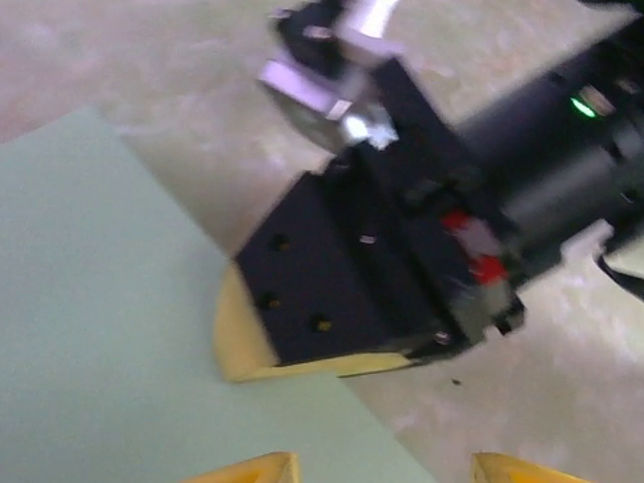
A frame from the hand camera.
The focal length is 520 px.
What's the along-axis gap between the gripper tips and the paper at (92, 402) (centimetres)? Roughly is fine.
6 cm.
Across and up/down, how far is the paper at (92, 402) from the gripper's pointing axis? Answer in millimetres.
98 mm left, then 48 mm down.
